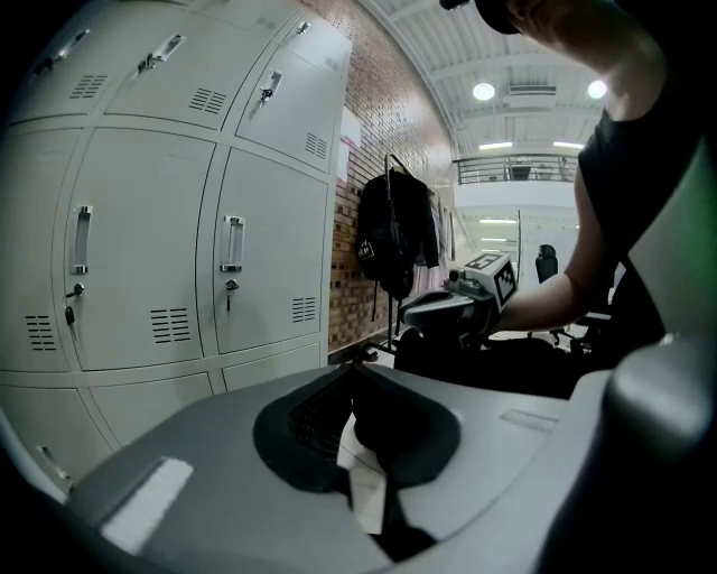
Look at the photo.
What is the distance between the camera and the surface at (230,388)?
Approximately 31.5cm.
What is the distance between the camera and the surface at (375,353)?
Approximately 155.3cm.
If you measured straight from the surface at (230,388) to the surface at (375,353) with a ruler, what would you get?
~138.3cm
